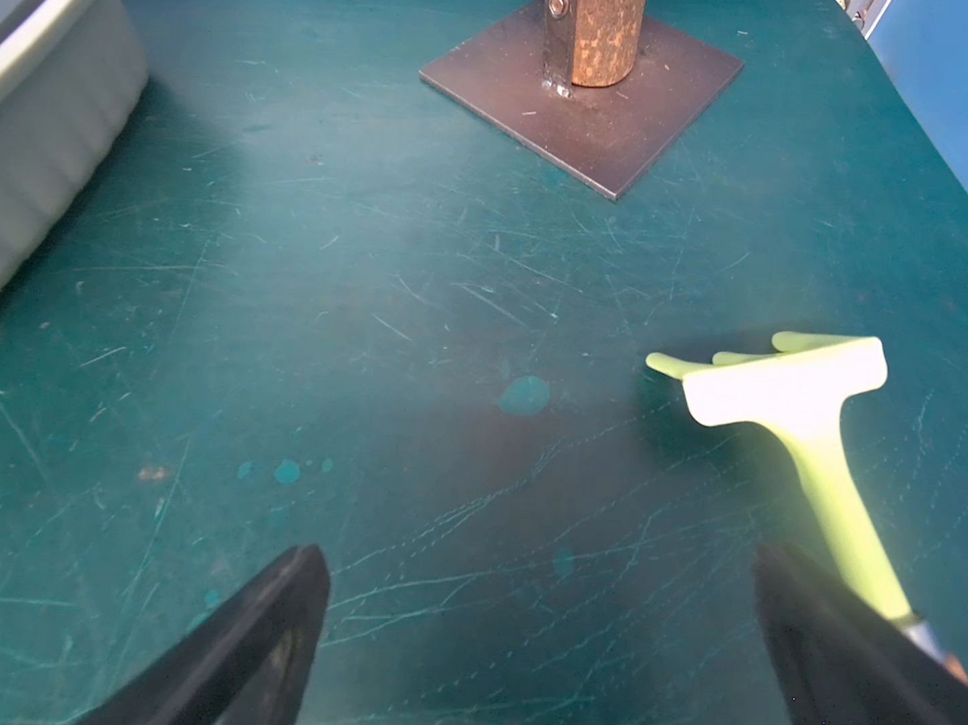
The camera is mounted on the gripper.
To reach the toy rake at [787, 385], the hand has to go right.
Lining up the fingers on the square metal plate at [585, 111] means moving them 30 mm right and 74 mm up.
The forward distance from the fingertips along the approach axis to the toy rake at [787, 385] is 65 mm.
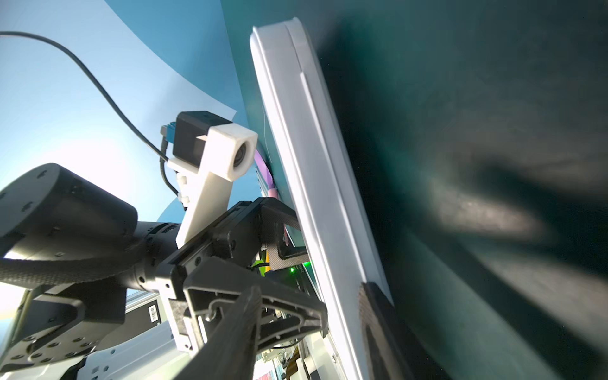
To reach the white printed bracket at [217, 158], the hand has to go left.
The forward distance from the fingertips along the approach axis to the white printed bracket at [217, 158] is 67 mm.
